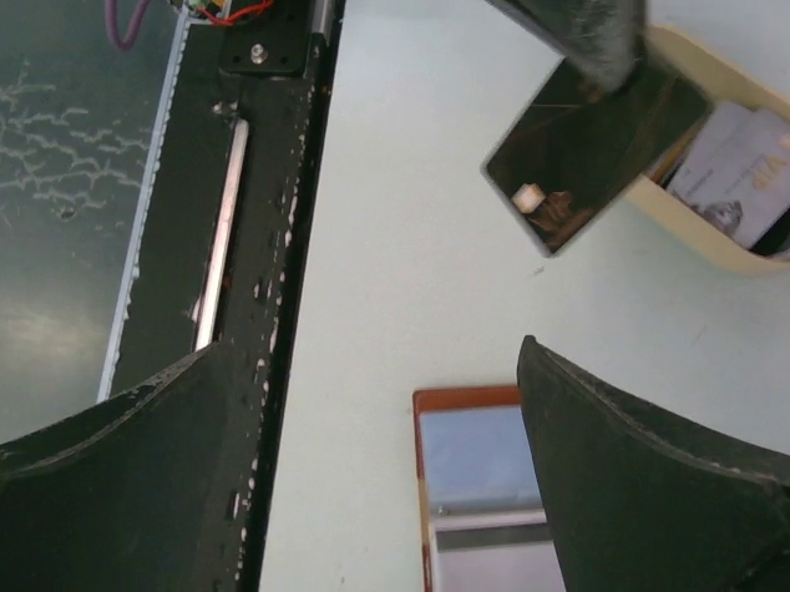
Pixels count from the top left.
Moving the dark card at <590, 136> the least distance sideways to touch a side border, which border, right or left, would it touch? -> Right.
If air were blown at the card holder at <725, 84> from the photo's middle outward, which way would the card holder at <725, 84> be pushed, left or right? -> Right.
